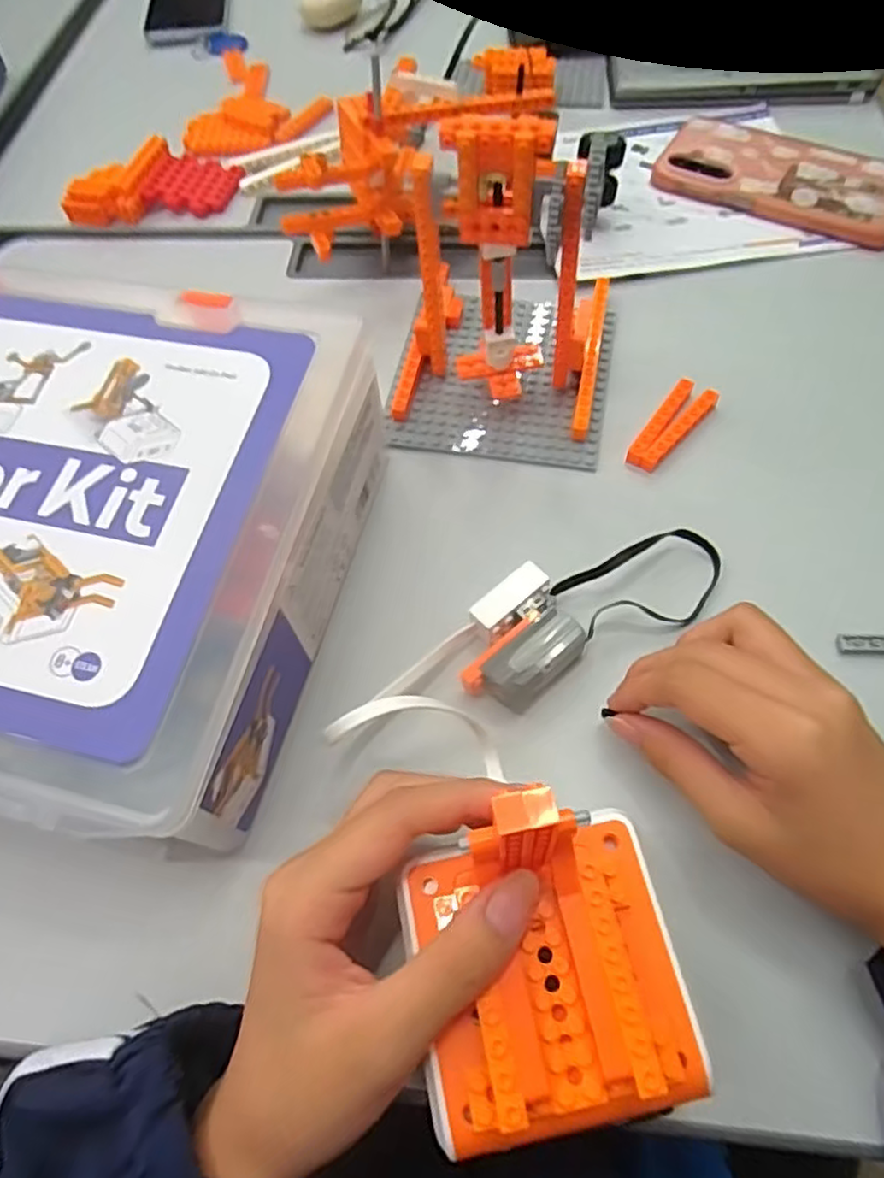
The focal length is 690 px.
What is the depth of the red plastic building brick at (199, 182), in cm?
51.5
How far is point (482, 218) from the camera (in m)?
0.294
